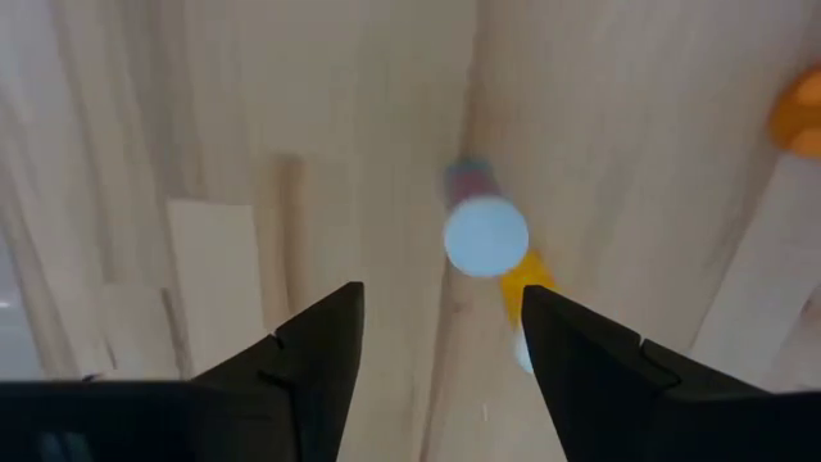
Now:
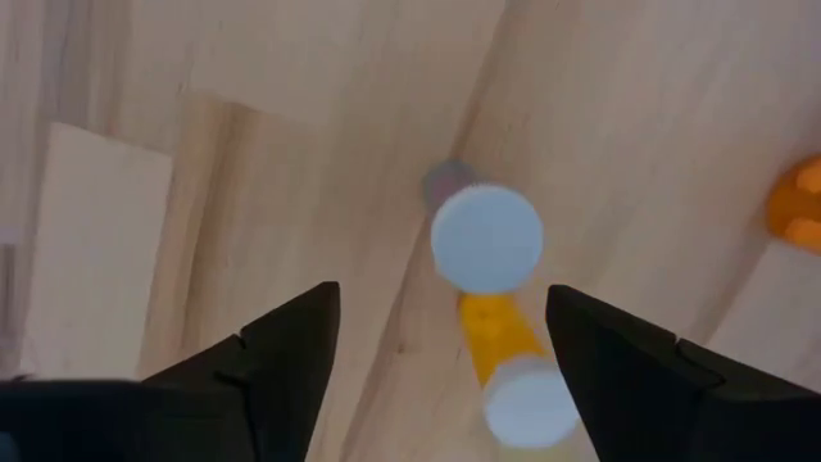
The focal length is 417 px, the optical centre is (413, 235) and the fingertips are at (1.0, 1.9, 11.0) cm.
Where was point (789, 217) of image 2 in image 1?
[796, 130]
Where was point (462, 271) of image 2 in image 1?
[470, 263]
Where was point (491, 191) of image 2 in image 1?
[481, 204]
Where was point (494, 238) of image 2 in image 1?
[490, 237]
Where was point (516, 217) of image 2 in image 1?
[503, 220]
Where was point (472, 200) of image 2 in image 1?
[467, 214]
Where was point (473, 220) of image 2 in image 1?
[472, 228]
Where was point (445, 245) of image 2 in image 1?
[454, 247]
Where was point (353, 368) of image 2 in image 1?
[424, 327]
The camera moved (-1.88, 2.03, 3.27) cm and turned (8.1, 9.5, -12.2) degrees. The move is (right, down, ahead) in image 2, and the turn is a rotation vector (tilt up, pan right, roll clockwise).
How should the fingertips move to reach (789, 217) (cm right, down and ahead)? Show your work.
Same point in image 1: (796, 130)
Lens distortion: small
With the camera's turn undone = (796, 130) rotated by (-8.1, -9.5, 12.2) degrees = (687, 264)
Shift in x = 687 - 789 = -102 px
Pixels from centre = 687 - 413 = 274 px
Depth = (focal length × move right - pixels from centre × move ahead) / shift = (417 × (-1.88) - 274 × 3.27) / (-102) = (-783.96 - 895.98) / (-102) = -1679.94 / (-102) = 16.5 cm
Right of the camera ≈ 15.1 cm
Down from the camera ≈ -0.7 cm
Offset = (right, down, depth) - fingertips = (15.1, -0.7, 16.5) - (1.0, 1.9, 11.0) = (14.1, -2.6, 5.5) cm
Is that point where the fingertips would close? no
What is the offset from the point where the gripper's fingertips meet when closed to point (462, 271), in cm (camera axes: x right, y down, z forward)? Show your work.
Same point in image 1: (470, 263)
Lens distortion: small
With the camera's turn undone = (470, 263) rotated by (-8.1, -9.5, 12.2) degrees = (388, 327)
Shift in x = 388 - 462 = -74 px
Pixels from centre = 388 - 413 = -25 px
Depth = (focal length × move right - pixels from centre × move ahead) / shift = (417 × (-1.88) - (-25) × 3.27) / (-74) = (-783.96 - (-81.75)) / (-74) = -702.21 / (-74) = 9.5 cm
Right of the camera = (x - centre x) × depth / focal length = (462 - 413) × 9.5 / 417 = 1.1 cm
Down from the camera = (y - centre y) × depth / focal length = (271 - 235) × 9.5 / 417 = 0.8 cm
Offset = (right, down, depth) - fingertips = (1.1, 0.8, 9.5) - (1.0, 1.9, 11.0) = (0.1, -1.1, -1.5) cm
Is that point where the fingertips would close? maybe
